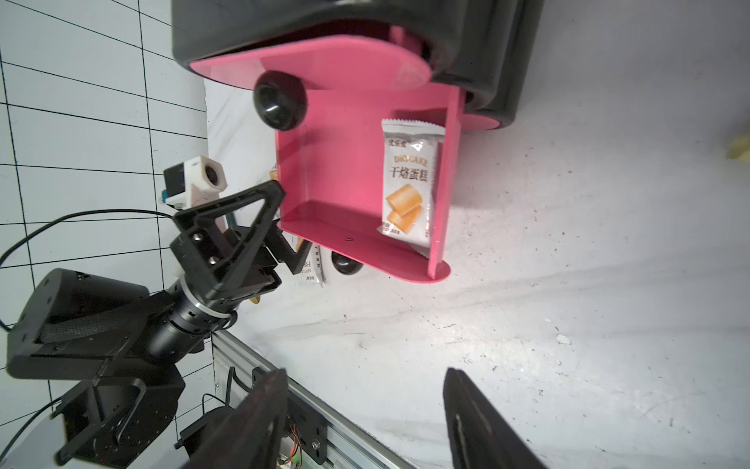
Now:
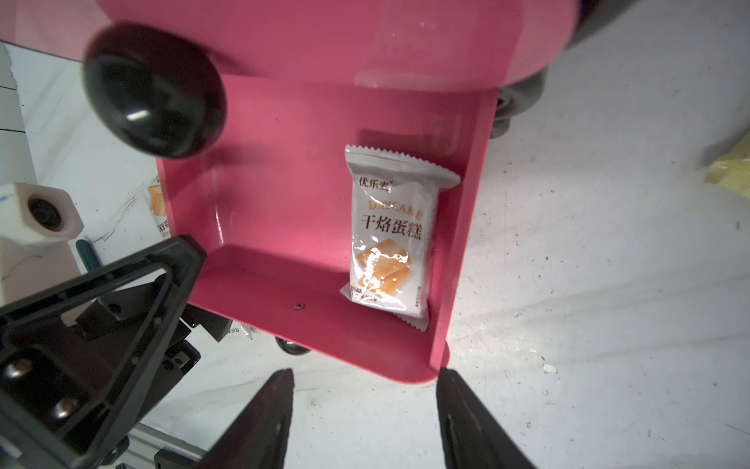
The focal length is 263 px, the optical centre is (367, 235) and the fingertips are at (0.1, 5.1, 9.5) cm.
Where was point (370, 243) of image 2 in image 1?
[395, 188]
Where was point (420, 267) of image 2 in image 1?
[427, 203]
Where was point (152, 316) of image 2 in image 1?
[255, 223]
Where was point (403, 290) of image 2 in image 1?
[417, 222]
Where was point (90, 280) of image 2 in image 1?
[229, 199]
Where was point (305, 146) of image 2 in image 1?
[360, 126]
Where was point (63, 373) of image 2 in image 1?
[214, 245]
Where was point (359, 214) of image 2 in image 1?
[388, 166]
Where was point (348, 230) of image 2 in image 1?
[381, 179]
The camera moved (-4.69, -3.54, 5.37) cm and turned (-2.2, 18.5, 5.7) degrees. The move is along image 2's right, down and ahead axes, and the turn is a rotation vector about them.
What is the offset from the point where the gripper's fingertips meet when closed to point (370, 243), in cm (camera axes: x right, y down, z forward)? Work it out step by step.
In image 1: (395, 188)
Lens distortion: small
Without the rotation = (395, 188) rotated by (2.2, -18.5, -5.7) degrees = (304, 178)
Disparity in x = 304 - 370 = -66 px
Pixels from centre = 304 - 367 = -63 px
Depth = (focal length * move right - pixels from centre * move ahead) / disparity = (263 * (-4.69) - (-63) * 5.37) / (-66) = (-1233.47 - (-338.31)) / (-66) = -895.16 / (-66) = 13.6 cm
Right of the camera = (x - centre x) * depth / focal length = (370 - 367) * 13.6 / 263 = 0.2 cm
Down from the camera = (y - centre y) * depth / focal length = (243 - 235) * 13.6 / 263 = 0.4 cm
From the fingertips = (right, down, depth) - fingertips = (0.2, 0.4, 13.6) - (0.1, 5.1, 9.5) = (0.1, -4.7, 4.1) cm
Between the fingers? no
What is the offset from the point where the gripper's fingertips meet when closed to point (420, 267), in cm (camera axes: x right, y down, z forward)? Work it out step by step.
In image 1: (427, 203)
Lens distortion: small
Without the rotation = (427, 203) rotated by (2.2, -18.5, -5.7) degrees = (337, 192)
Disparity in x = 337 - 420 = -83 px
Pixels from centre = 337 - 367 = -30 px
Depth = (focal length * move right - pixels from centre * move ahead) / disparity = (263 * (-4.69) - (-30) * 5.37) / (-83) = (-1233.47 - (-161.1)) / (-83) = -1072.37 / (-83) = 12.9 cm
Right of the camera ~ 2.6 cm
Down from the camera ~ 1.4 cm
From the fingertips = (right, down, depth) - fingertips = (2.6, 1.4, 12.9) - (0.1, 5.1, 9.5) = (2.5, -3.7, 3.4) cm
Between the fingers? no
